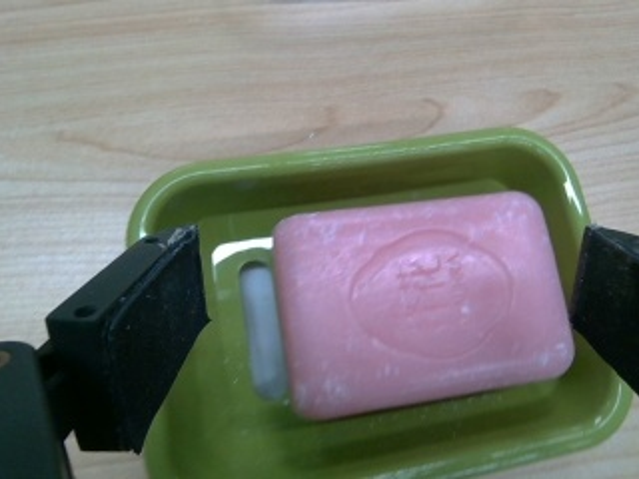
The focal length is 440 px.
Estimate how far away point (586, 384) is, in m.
0.119
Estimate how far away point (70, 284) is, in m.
0.140
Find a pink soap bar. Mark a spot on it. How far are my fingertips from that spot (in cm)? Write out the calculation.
Where the fingertips would meet: at (380, 268), depth ≈ 11.4 cm
Pink soap bar: at (422, 294), depth ≈ 10.9 cm
Forward = object depth − fingertip depth = 10.9 − 11.4 = -0.5 cm
Right of the fingertips ≈ 1.0 cm
Down from the fingertips ≈ 0.6 cm
Total distance = √(forward² + right² + down²) = √((-0.5)² + 1.0² + 0.6²) = 1.3 cm
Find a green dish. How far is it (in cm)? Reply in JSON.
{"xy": [224, 434], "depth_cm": 12.4}
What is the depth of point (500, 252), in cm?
11.2
